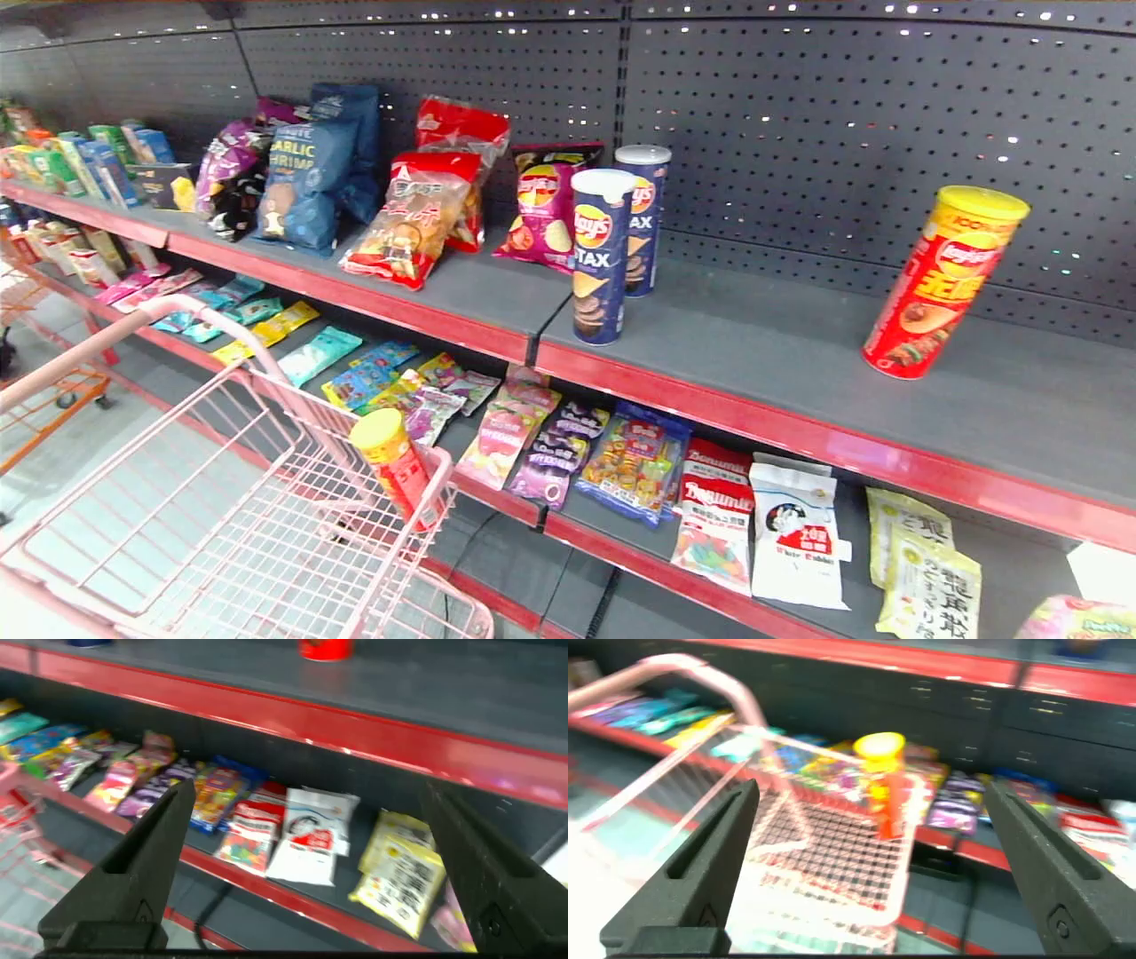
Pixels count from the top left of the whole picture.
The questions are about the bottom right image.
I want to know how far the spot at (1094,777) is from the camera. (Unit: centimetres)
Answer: about 77.7 cm
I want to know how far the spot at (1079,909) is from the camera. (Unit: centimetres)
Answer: about 7.1 cm
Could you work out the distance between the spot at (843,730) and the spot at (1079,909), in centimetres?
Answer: about 98.6 cm
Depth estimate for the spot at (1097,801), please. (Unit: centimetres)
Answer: about 81.0 cm
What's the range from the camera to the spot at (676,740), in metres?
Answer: about 1.102 m
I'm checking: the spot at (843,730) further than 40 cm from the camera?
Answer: yes
